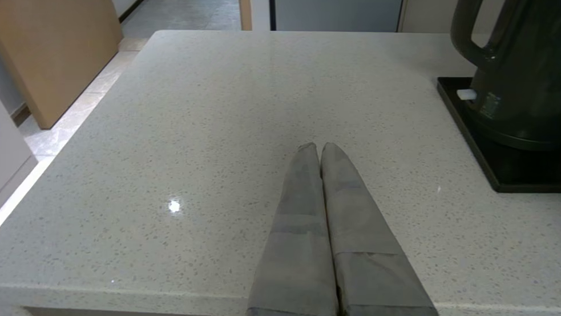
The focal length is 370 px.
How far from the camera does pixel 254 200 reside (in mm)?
404

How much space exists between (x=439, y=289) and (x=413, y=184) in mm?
130

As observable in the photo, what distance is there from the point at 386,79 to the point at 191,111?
30.3cm

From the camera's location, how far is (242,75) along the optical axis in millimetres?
606

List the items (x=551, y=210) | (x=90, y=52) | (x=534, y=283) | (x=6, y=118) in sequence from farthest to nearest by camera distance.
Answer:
1. (x=90, y=52)
2. (x=6, y=118)
3. (x=551, y=210)
4. (x=534, y=283)

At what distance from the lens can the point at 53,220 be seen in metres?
0.39

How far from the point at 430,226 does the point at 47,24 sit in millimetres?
1933

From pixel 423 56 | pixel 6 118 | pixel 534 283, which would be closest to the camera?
pixel 534 283

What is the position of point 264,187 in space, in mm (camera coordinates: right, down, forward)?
(-18, 33, 419)

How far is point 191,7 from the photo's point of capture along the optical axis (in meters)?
2.92

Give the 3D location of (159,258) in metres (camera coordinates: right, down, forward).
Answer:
(-0.116, 0.096, 0.353)

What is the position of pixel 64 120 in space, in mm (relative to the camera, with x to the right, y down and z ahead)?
(-1032, -176, 1789)

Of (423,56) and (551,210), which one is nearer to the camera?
(551,210)

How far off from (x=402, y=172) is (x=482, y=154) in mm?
98

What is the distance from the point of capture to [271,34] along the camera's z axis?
2.356ft

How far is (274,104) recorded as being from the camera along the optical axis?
0.54 meters

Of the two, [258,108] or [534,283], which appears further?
[258,108]

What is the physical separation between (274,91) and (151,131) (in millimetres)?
189

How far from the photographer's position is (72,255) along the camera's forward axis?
1.176 ft

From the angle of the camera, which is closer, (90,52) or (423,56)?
(423,56)

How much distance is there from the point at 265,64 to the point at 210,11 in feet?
8.13

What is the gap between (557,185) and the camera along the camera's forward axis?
0.39 metres

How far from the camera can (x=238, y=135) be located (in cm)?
49.1
